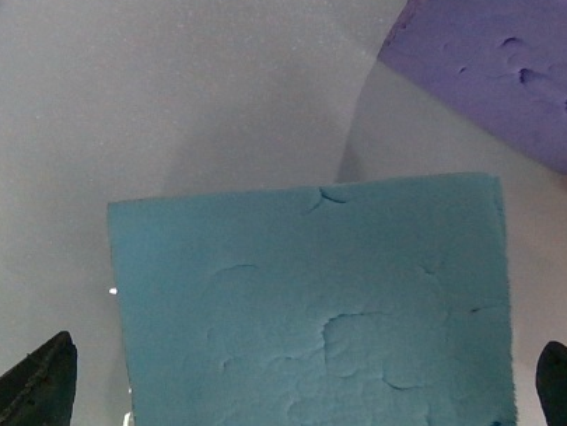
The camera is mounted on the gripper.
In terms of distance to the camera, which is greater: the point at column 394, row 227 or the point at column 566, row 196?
the point at column 566, row 196

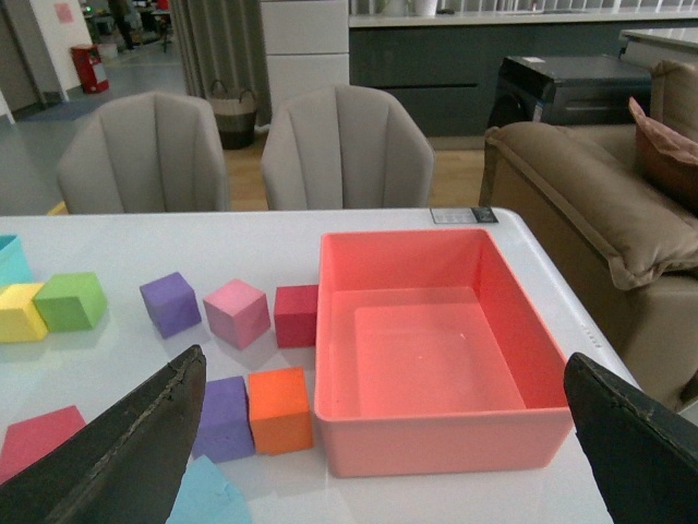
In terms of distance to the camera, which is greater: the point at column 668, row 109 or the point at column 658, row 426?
the point at column 668, row 109

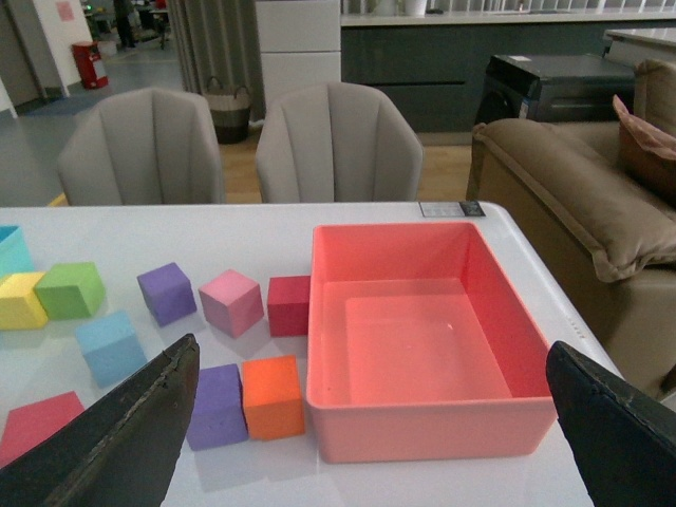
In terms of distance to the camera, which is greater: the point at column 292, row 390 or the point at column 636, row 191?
the point at column 636, row 191

